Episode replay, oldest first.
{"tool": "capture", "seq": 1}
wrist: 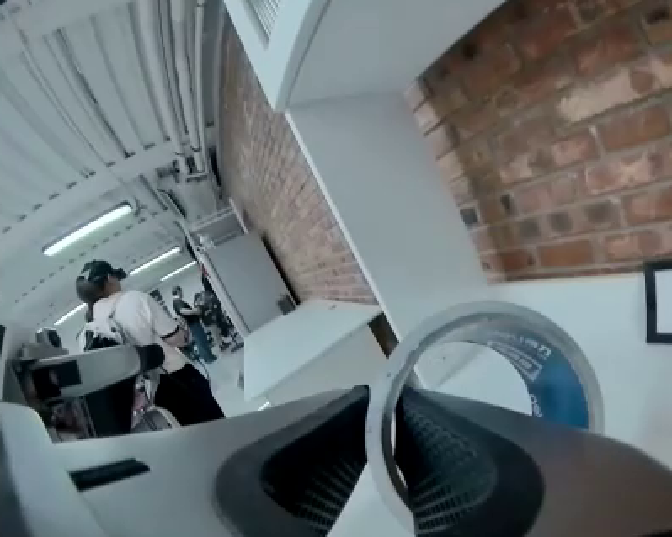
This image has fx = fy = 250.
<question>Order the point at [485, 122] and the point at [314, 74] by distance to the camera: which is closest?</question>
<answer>point at [314, 74]</answer>
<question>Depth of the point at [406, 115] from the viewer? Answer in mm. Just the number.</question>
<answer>430</answer>
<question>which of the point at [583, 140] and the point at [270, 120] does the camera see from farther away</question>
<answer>point at [270, 120]</answer>
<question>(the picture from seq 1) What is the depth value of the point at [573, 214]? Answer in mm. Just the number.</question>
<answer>318</answer>
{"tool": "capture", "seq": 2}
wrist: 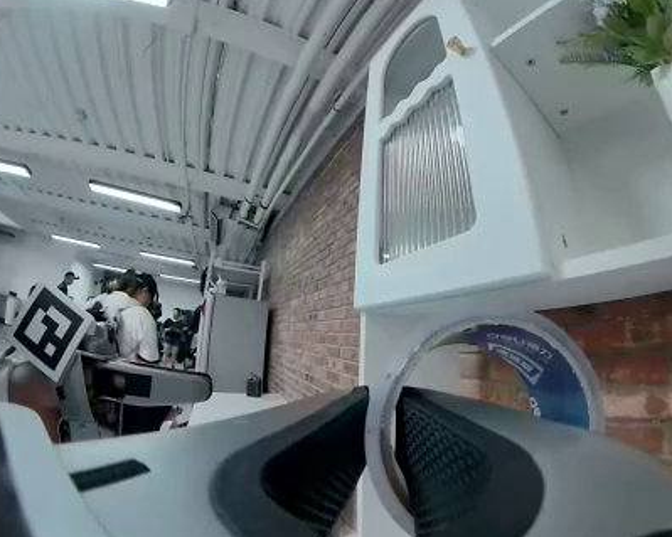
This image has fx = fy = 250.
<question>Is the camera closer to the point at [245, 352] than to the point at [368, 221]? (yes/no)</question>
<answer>no</answer>
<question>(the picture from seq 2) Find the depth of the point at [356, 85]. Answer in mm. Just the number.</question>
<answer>1257</answer>
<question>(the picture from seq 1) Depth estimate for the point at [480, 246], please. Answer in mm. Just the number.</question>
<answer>527</answer>
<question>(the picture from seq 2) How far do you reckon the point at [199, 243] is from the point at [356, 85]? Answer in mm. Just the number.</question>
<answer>4307</answer>
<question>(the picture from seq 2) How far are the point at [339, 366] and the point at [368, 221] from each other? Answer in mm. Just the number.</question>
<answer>881</answer>
